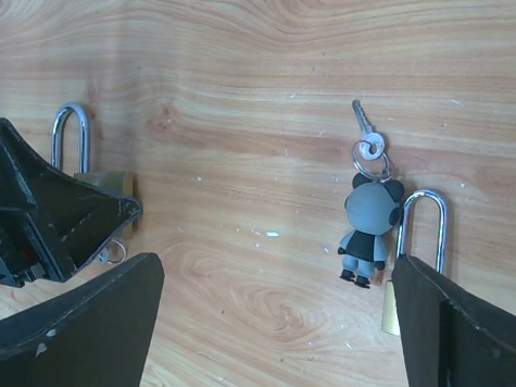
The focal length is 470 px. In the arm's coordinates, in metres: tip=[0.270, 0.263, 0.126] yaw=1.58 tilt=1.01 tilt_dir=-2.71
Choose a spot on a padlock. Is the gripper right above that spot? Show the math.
Padlock: at (442, 225)
Going straight down, the gripper lands at: (398, 243)
Error right in the image ≈ 0.024 m
Error up in the image ≈ 0.010 m
Image right, in the arm's axes = (cos(yaw), sin(yaw)) = (cos(1.58), sin(1.58)) = (-0.009, 1.000)
Image up, in the arm's axes = (-sin(yaw), cos(yaw)) = (-1.000, -0.009)
Move = error right · image right + error up · image up = 0.024 · (-0.009, 1.000) + 0.010 · (-1.000, -0.009) = (-0.010, 0.024) m
New position = tip + move = (0.270, 0.263) + (-0.010, 0.024) = (0.260, 0.287) m
Length of the move = √((-0.010)² + 0.024²) = 0.026 m
Lined up (within 0.02 m)? 0.026 ≥ 0.02, so no
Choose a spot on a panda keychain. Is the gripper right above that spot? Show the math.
Panda keychain: at (376, 198)
Going straight down, the gripper lands at: (398, 243)
Error right in the image ≈ -0.005 m
Error up in the image ≈ 0.023 m
Image right, in the arm's axes = (cos(yaw), sin(yaw)) = (cos(1.58), sin(1.58)) = (-0.009, 1.000)
Image up, in the arm's axes = (-sin(yaw), cos(yaw)) = (-1.000, -0.009)
Move = error right · image right + error up · image up = -0.005 · (-0.009, 1.000) + 0.023 · (-1.000, -0.009) = (-0.023, -0.005) m
New position = tip + move = (0.270, 0.263) + (-0.023, -0.005) = (0.247, 0.258) m
Length of the move = √((-0.023)² + (-0.005)²) = 0.024 m
Lined up (within 0.02 m)? 0.024 ≥ 0.02, so no
